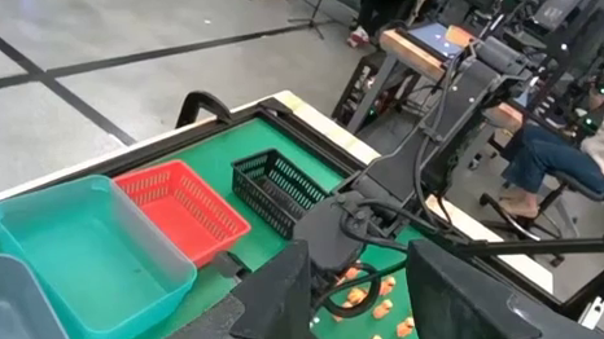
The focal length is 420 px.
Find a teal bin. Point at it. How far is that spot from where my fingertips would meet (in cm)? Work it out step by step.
Where the fingertips would meet: at (359, 261), depth ≈ 11.0 cm
Teal bin: at (116, 274), depth ≈ 48.4 cm
Forward = object depth - fingertip depth = 48.4 - 11.0 = 37.4 cm
Right of the fingertips ≈ -24.7 cm
Down from the fingertips ≈ 8.2 cm
Distance = sqrt(forward^2 + right^2 + down^2) = sqrt(37.4^2 + (-24.7)^2 + 8.2^2) = 45.6 cm
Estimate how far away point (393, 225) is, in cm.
45.3
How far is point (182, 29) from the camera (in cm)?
314.9
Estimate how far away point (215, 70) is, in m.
2.911
